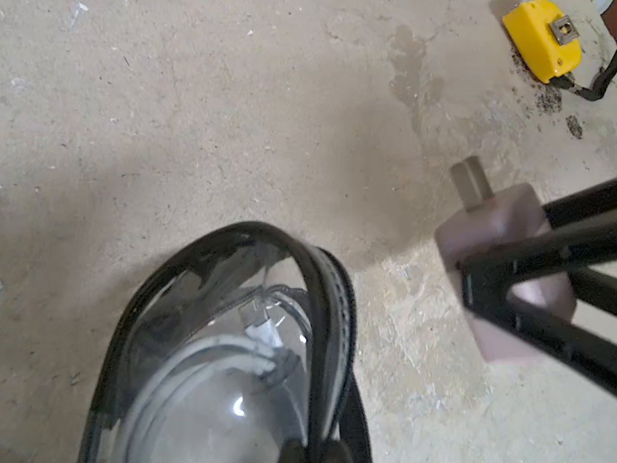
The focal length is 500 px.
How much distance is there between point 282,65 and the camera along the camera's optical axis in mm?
255

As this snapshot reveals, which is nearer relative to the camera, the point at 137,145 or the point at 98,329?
the point at 98,329

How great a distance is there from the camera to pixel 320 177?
24.5 cm

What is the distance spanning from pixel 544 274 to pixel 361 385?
10.5cm

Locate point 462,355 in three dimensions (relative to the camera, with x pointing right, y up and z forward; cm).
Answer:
(7.7, -5.7, 25.7)

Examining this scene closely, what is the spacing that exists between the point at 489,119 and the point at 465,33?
65 millimetres

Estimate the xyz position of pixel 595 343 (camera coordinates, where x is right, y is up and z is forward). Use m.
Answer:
(0.079, -0.028, 0.141)

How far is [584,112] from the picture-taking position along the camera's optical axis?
1.294ft

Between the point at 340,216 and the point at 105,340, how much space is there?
0.116 m

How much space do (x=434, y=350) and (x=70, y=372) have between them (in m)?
0.160

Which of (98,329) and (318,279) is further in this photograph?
(98,329)

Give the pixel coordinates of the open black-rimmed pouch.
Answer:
[219,365]

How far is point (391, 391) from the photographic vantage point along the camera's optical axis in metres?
0.231

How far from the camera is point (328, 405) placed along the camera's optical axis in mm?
99

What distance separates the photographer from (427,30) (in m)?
0.325

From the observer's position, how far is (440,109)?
30.7 cm

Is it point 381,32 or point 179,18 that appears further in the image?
point 381,32

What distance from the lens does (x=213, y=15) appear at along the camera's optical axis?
242 millimetres
